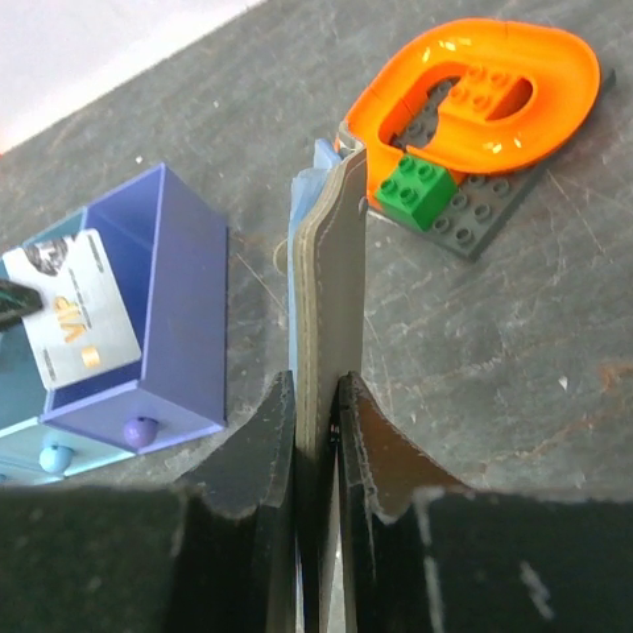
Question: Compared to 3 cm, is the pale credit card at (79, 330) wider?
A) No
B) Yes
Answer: B

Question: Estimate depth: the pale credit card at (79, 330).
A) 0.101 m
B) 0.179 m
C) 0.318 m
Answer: C

